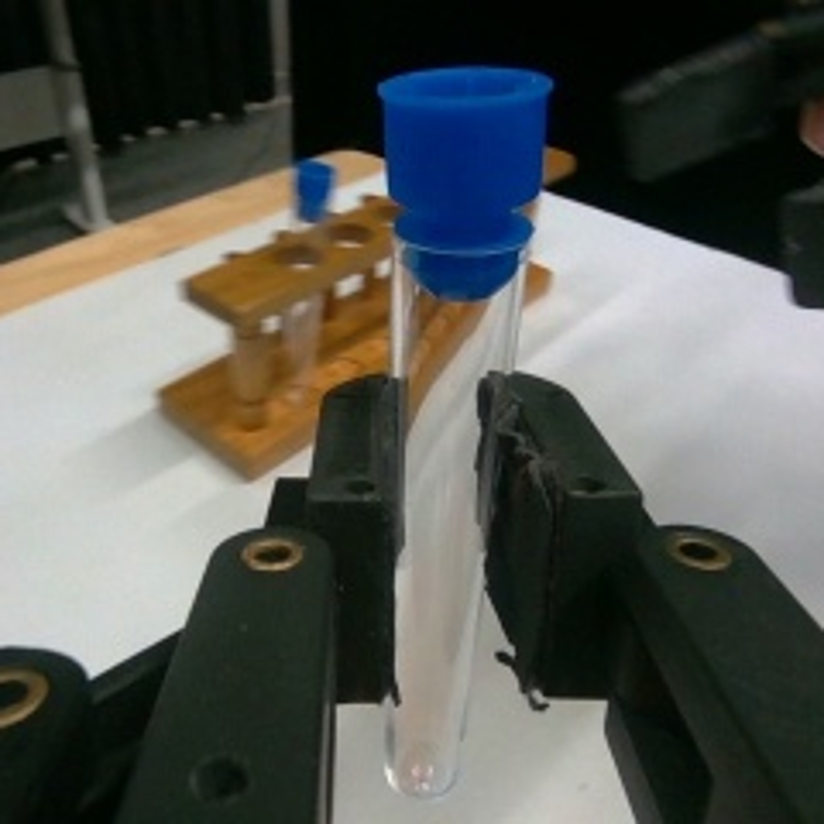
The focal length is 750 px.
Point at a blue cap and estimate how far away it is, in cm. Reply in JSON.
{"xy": [465, 111], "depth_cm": 5.8}
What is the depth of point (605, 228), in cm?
54.0
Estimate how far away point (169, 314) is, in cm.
42.8
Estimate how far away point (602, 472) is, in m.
0.077
